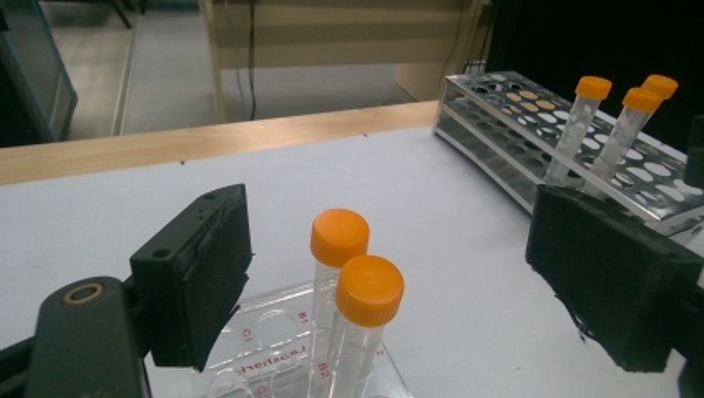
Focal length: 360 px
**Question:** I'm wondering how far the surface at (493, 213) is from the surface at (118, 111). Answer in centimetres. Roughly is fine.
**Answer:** Straight line: 199 centimeters.

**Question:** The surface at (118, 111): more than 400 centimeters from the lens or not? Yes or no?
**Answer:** No

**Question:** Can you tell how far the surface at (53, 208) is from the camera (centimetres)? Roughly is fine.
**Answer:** 28 centimeters, roughly.

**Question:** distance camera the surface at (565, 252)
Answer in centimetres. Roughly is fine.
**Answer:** It's about 8 centimeters away.

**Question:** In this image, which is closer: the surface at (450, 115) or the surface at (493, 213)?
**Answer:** Going with the surface at (493, 213).

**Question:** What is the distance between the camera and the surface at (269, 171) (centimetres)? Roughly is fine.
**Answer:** 35 centimeters or so.

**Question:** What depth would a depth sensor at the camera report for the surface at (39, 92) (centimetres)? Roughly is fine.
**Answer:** 124 centimeters or so.

